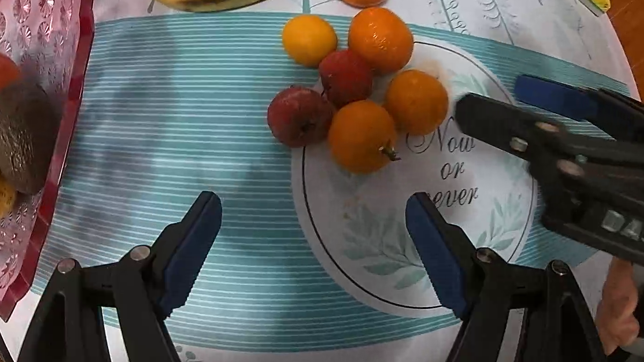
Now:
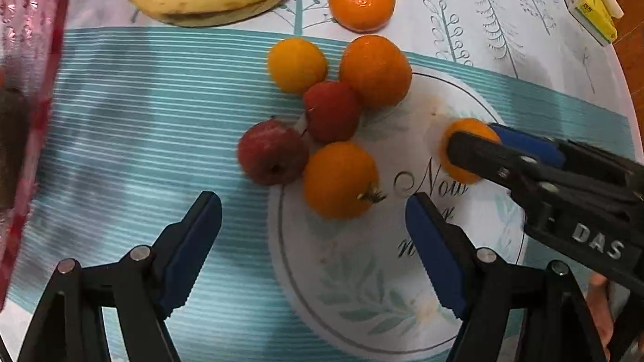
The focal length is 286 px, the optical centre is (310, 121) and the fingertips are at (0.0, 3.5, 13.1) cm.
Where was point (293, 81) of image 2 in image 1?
[307, 53]
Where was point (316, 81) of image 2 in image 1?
[328, 52]
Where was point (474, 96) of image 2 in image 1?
[474, 61]
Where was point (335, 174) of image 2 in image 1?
[355, 127]
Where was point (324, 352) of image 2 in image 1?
[353, 309]
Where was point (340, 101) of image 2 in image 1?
[353, 67]
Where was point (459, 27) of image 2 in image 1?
[454, 0]
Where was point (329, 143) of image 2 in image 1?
[348, 103]
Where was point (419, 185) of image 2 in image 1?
[429, 143]
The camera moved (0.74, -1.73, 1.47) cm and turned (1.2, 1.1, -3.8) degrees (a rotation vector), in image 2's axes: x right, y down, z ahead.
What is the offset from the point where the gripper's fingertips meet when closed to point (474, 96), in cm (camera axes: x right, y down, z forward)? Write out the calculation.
Same point in image 1: (474, 61)
Lens distortion: too large to triangulate
Estimated depth ≈ 20.1 cm
Right of the camera ≈ 13.2 cm
Down from the camera ≈ -2.1 cm
Offset = (right, down, depth) - fingertips = (13.2, -2.1, 20.1) - (0.0, 3.5, 13.1) = (13.2, -5.6, 7.0) cm
Would closing now pinch that exact spot? no
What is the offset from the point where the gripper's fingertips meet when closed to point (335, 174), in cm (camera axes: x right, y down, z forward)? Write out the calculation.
Same point in image 1: (355, 127)
Lens distortion: small
Corrected for the turn = (355, 127) rotated by (-1.2, -1.1, 3.8) degrees = (349, 136)
Disparity in y = 136 - 174 = -38 px
Pixels from centre = 136 - 121 = 15 px
Depth = (focal length × move down - pixels from centre × move ahead) / disparity = (286 × (-1.73) - 15 × 1.47) / (-38) = (-494.78 - 22.05) / (-38) = -516.83 / (-38) = 13.6 cm
Right of the camera = (x - centre x) × depth / focal length = (335 - 310) × 13.6 / 286 = 1.2 cm
Down from the camera = (y - centre y) × depth / focal length = (174 - 121) × 13.6 / 286 = 2.5 cm
Offset = (right, down, depth) - fingertips = (1.2, 2.5, 13.6) - (0.0, 3.5, 13.1) = (1.2, -1.0, 0.5) cm
Would closing now pinch that exact spot? maybe
